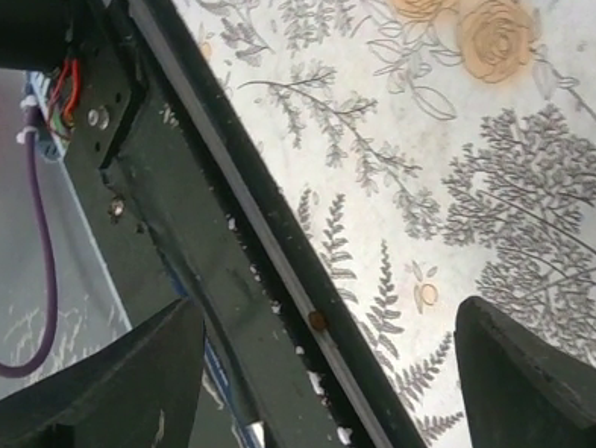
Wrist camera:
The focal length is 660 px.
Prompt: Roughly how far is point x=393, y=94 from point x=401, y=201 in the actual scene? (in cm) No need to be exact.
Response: 4 cm.

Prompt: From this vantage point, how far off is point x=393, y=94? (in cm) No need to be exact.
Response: 24 cm.

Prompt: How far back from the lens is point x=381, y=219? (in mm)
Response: 251 mm.

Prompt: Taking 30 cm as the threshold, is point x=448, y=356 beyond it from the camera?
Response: No.

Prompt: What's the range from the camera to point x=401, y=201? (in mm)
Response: 242 mm.

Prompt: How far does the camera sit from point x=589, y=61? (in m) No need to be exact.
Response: 0.19 m.

